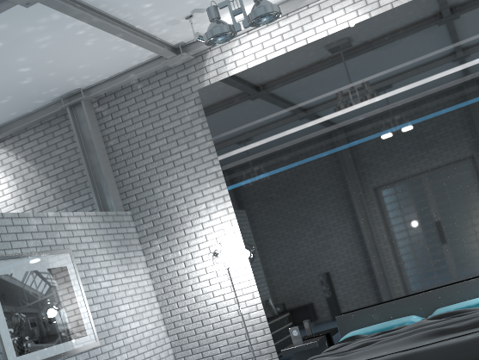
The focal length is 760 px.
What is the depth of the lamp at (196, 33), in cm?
767.0
